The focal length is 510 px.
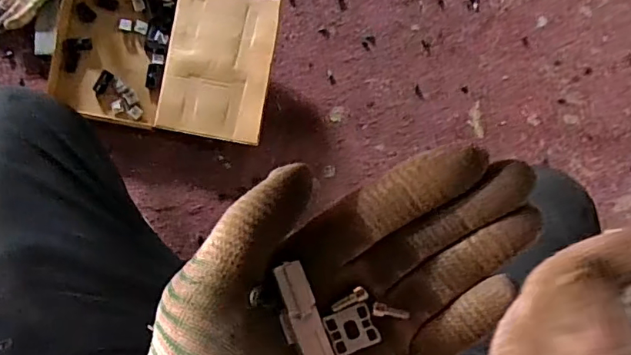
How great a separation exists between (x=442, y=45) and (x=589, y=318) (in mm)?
945

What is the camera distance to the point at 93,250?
0.355m

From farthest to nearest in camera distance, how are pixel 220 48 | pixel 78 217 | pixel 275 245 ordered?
pixel 220 48 → pixel 78 217 → pixel 275 245

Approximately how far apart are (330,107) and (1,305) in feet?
2.384

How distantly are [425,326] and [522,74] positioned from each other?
929 millimetres

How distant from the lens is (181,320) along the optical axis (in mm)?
183

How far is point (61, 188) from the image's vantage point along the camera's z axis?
0.361m

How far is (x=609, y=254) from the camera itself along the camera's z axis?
0.559 ft

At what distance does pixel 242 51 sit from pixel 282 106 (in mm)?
119

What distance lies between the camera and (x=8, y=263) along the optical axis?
315 millimetres

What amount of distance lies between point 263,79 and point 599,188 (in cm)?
66.9

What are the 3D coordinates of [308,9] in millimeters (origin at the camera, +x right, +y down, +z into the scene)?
(-23, -303, 987)

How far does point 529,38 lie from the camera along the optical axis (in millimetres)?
1079

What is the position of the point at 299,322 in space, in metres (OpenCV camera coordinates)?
(-0.007, 0.058, 0.200)

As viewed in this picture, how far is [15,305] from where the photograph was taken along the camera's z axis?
0.308m

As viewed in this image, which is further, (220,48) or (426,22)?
(426,22)

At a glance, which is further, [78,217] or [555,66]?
[555,66]

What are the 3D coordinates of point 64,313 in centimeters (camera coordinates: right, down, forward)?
(-17.4, 9.4, 32.2)

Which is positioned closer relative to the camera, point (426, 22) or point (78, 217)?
point (78, 217)

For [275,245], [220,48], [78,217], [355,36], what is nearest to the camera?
[275,245]

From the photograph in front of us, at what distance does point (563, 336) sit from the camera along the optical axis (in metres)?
0.149

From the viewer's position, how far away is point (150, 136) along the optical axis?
88.6 centimetres

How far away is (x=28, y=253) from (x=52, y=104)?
0.503ft
